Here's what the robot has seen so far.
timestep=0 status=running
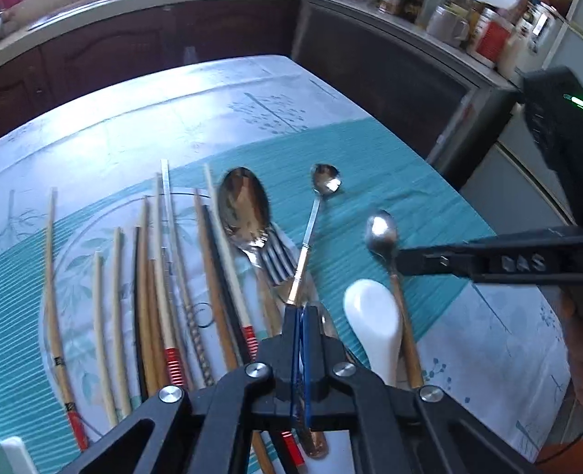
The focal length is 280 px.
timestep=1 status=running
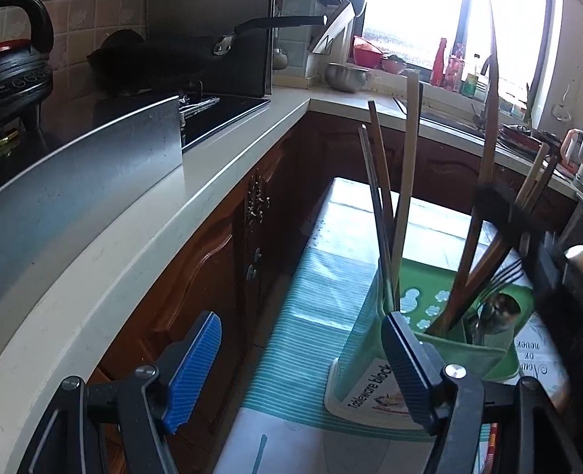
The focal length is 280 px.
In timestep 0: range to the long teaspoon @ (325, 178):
247 millimetres
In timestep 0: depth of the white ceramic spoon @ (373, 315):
172 millimetres
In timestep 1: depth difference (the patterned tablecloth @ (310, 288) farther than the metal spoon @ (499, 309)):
197 millimetres
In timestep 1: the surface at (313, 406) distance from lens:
223 millimetres
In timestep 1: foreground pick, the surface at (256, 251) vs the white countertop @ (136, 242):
the white countertop @ (136, 242)
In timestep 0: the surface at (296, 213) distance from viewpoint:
231 millimetres
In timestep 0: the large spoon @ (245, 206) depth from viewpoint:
199 millimetres
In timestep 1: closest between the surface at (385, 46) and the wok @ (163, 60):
the wok @ (163, 60)
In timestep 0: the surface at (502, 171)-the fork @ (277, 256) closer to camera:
the fork @ (277, 256)
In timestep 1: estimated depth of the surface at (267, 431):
199 millimetres
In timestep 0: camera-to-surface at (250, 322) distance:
172 millimetres
